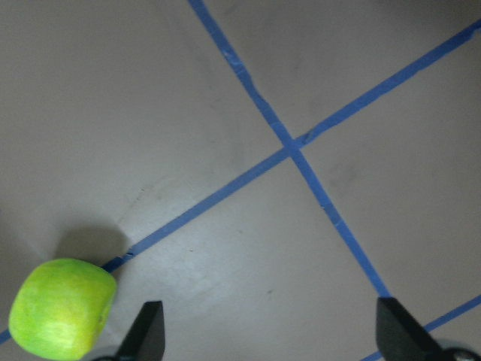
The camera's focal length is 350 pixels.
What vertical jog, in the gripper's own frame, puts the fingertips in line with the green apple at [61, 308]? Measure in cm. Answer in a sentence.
For the arm to point straight at the green apple at [61, 308], its up/down shift in the gripper's frame is 5.6 centimeters down.
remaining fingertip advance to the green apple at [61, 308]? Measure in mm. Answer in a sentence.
Along where the gripper points, the separation between its tips and the green apple at [61, 308] is 109 millimeters.
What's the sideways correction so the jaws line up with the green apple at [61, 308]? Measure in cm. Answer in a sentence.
The side-to-side move that centers the gripper on the green apple at [61, 308] is 15.5 centimeters left.
